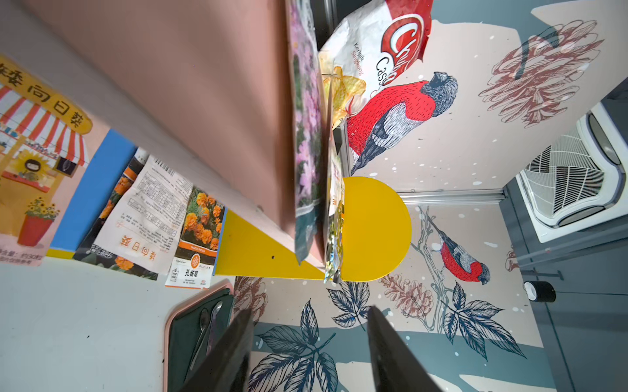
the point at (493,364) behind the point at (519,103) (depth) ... 0.151 m
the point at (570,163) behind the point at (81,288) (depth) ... 1.365 m
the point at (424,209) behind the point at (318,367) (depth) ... 0.116 m
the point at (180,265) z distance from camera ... 0.368 m
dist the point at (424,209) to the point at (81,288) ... 0.928 m
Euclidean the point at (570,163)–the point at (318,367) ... 2.370 m
